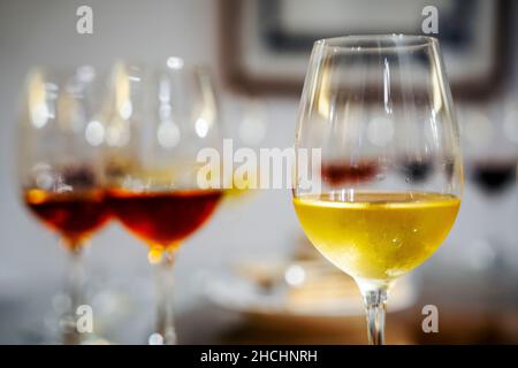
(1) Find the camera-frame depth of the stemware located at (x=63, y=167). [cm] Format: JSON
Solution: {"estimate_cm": 67.5}
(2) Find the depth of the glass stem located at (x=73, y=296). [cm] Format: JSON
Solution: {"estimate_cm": 70.7}
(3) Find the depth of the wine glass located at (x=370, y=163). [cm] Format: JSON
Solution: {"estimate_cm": 50.8}
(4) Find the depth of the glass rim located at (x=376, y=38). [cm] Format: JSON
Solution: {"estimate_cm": 50.1}
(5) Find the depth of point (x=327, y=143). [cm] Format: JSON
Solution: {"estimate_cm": 50.2}
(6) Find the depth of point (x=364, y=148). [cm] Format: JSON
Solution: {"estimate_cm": 50.4}
